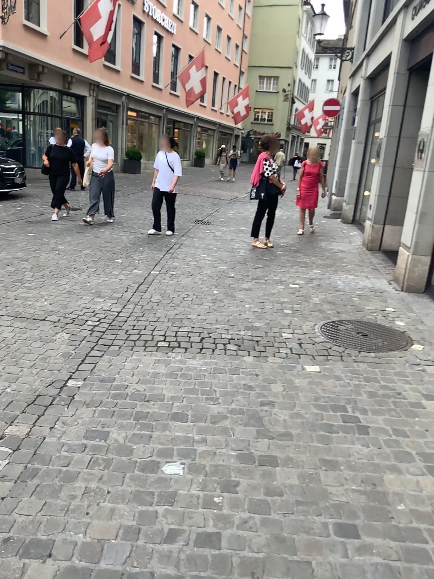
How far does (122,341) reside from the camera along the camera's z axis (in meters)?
3.52

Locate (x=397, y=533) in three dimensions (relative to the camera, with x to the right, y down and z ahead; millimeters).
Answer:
(694, 957, 1833)

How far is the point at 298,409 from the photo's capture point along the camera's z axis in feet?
8.92

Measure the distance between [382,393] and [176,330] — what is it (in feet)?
5.27

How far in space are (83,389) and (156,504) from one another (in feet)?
3.49

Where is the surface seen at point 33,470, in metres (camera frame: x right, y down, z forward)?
(-0.79, 0.81, 2.09)

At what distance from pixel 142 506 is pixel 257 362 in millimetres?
1571

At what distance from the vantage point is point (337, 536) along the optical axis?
1.81 metres

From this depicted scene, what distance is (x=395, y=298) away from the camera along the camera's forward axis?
4984mm

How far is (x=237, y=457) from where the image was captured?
2.26m

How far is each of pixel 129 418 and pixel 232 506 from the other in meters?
0.81

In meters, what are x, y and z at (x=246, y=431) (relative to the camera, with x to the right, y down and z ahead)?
(0.16, 0.77, 2.47)

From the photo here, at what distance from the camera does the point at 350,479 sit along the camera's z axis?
2152 millimetres

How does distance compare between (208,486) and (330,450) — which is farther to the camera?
(330,450)

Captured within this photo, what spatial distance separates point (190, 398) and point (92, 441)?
2.12ft

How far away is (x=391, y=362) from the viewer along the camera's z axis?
3.45 meters

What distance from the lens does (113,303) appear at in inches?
171

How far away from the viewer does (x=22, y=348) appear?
3.26m

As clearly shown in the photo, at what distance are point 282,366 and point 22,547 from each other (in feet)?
6.57
